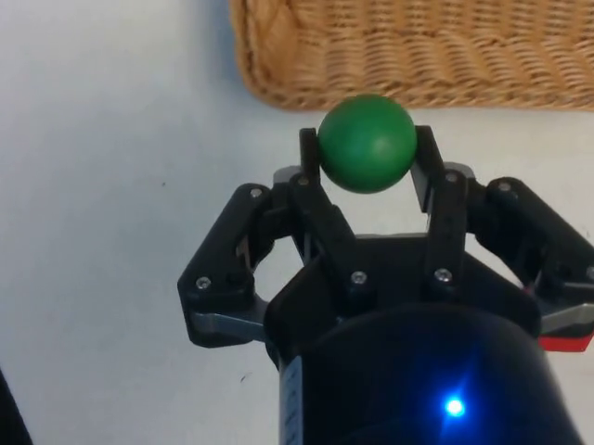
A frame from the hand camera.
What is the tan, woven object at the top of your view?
A wicker basket
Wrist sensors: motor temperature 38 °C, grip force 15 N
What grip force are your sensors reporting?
My sensors report a grip force of 15 N.
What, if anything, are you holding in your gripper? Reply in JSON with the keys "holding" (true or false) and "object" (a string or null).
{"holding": true, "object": "green ball"}
I want the one farther from the camera, the ball near <367, 143> or pixel <164, 141>. Tell me briefly.
Probably pixel <164, 141>.
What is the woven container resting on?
A white surface
